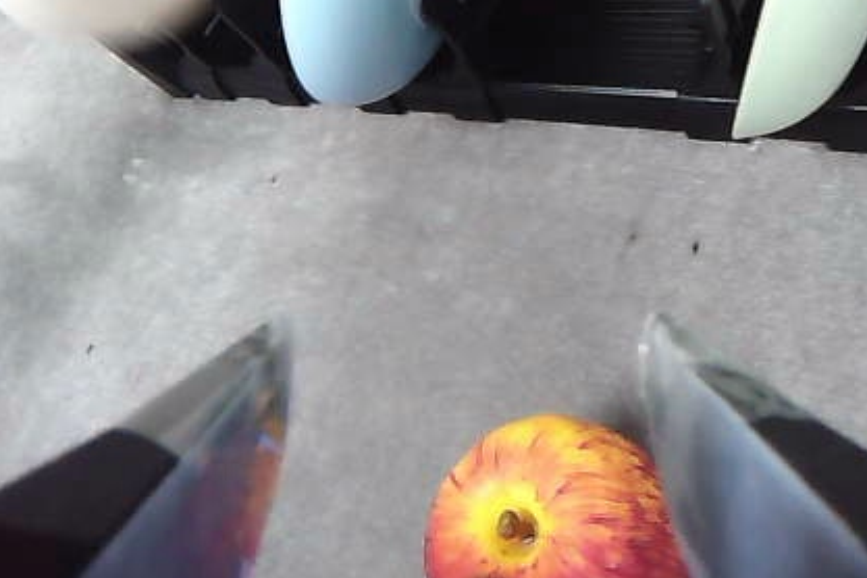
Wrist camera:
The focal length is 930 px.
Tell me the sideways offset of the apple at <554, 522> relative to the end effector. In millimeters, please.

Approximately 22 millimeters right.

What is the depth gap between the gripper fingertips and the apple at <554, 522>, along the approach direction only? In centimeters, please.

8.0 centimeters from the fingertips.

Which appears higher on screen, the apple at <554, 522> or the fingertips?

The fingertips are higher in the 2D image.

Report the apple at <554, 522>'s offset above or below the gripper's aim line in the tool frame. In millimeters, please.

The gripper should go 106 millimeters down.

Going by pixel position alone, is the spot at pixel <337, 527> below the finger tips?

Yes.

